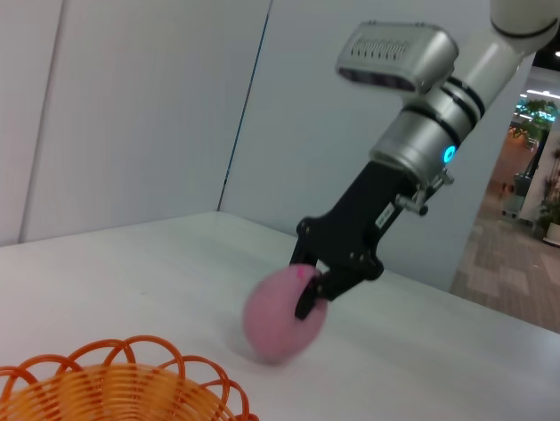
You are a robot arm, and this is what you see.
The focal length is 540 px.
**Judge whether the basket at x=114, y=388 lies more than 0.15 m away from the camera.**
Yes

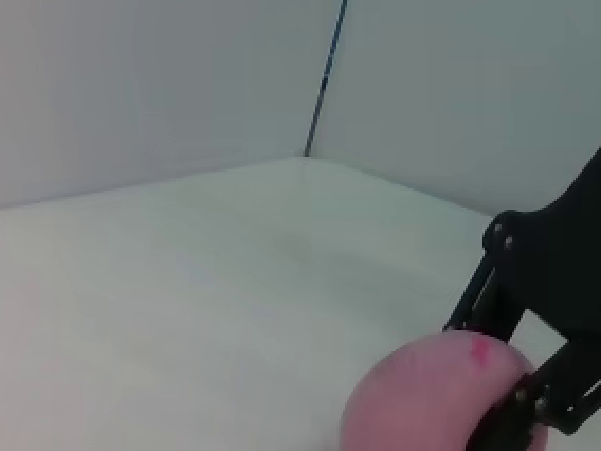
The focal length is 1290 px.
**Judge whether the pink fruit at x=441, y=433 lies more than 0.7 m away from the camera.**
No

